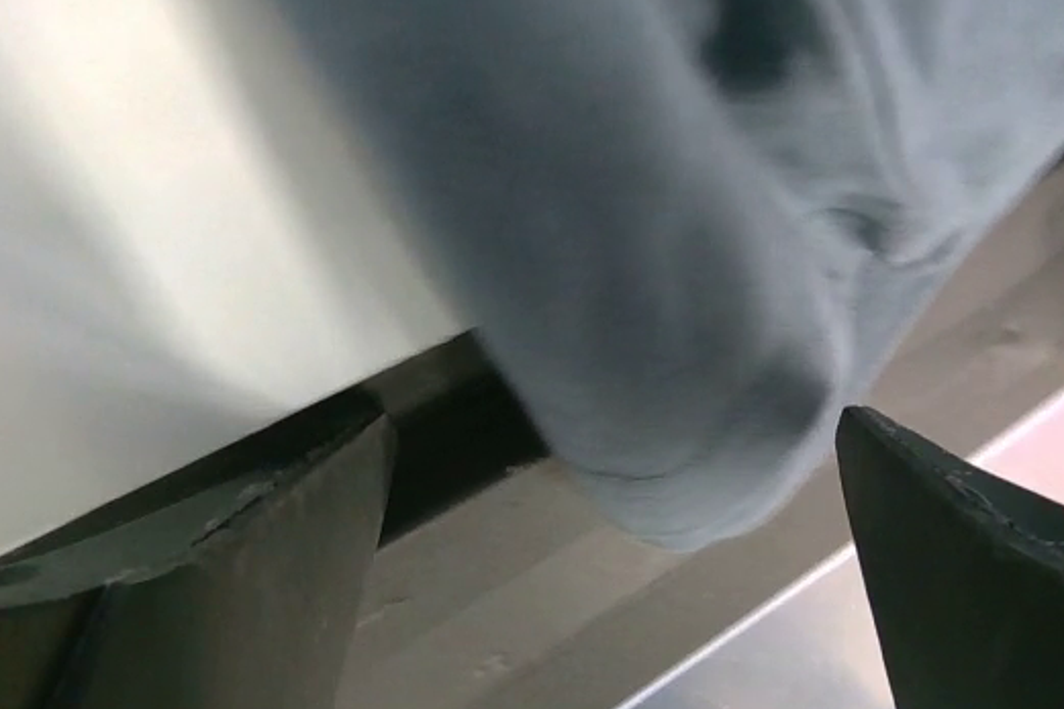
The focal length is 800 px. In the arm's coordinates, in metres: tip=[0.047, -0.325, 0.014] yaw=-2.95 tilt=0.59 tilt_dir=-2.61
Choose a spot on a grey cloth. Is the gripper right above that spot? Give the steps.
Grey cloth: pixel (719, 19)
Going straight down, the gripper lands at: (609, 428)
Error right in the picture ≈ 0.012 m
Error up in the picture ≈ 0.076 m
Picture right, in the arm's axes = (cos(yaw), sin(yaw)) = (cos(-2.95), sin(-2.95)) = (-0.982, -0.190)
Picture up, in the arm's axes = (-sin(yaw), cos(yaw)) = (0.190, -0.982)
Move = error right × picture right + error up × picture up = 0.012 × (-0.982, -0.190) + 0.076 × (0.190, -0.982) = (0.003, -0.077) m
New position = tip + move = (0.047, -0.325) + (0.003, -0.077) = (0.050, -0.402) m
Distance to move = √(0.003² + (-0.077)²) = 0.077 m
Lined up (within 0.02 m)? 0.077 ≥ 0.02, so no
